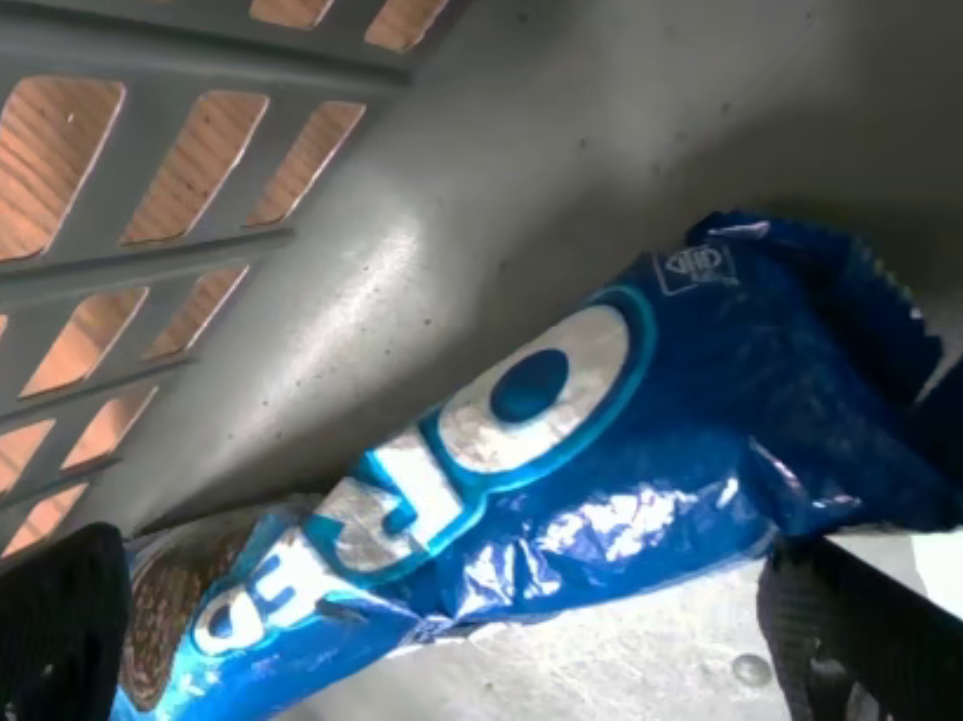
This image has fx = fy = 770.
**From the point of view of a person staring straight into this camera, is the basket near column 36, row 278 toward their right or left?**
right

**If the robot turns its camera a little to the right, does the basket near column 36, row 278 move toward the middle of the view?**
no

